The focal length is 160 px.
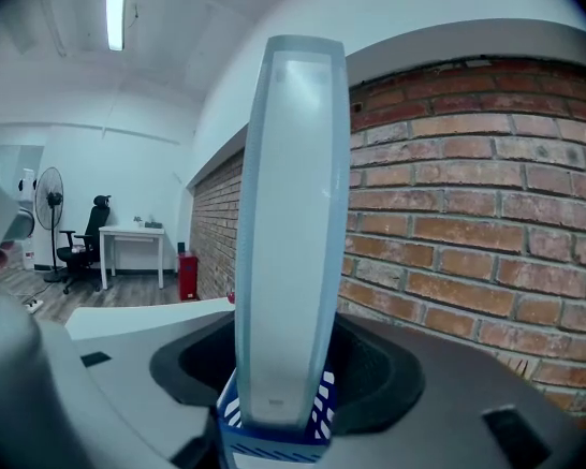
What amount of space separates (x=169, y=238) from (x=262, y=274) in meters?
2.861

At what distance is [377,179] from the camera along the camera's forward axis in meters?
0.370

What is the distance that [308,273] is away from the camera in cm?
6.3

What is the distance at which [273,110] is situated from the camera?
64 millimetres

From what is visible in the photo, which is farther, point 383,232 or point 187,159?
point 187,159

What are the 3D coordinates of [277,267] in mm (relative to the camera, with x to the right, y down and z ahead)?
(-6, 13, 64)

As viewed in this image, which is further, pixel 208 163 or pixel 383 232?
pixel 208 163

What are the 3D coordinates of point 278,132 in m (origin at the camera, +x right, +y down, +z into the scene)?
(-0.006, -0.044, 0.063)

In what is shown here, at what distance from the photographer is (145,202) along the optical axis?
1.909 metres

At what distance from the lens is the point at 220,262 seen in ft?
3.657

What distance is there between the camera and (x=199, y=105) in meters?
2.150

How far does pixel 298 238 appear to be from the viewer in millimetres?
63

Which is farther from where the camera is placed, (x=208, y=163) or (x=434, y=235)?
(x=208, y=163)

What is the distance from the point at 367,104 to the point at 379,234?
1.243ft

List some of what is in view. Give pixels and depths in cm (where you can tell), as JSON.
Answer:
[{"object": "pale blue plastic folder", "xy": [290, 222], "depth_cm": 6.3}, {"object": "blue perforated plastic file holder", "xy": [322, 392]}]

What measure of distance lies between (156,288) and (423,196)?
266.4 centimetres

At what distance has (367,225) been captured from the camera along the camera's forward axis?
0.386 m
